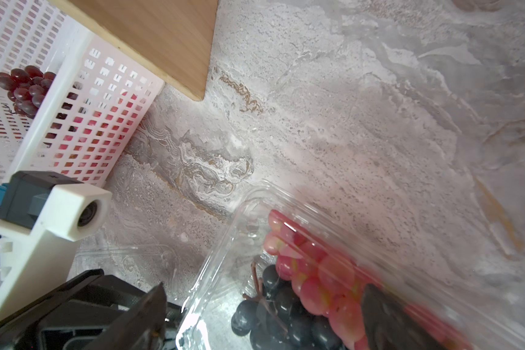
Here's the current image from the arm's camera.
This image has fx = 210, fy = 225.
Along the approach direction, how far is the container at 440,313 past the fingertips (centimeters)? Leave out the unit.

2.7

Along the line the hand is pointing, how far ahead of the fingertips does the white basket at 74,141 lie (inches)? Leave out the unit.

5.5

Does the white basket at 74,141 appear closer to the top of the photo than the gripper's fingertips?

yes

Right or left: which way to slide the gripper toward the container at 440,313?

right

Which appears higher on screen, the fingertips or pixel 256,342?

the fingertips

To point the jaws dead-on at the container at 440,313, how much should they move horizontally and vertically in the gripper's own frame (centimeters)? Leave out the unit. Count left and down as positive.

-12.4, 5.3

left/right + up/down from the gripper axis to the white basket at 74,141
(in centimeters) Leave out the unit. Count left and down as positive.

19.3, -2.6

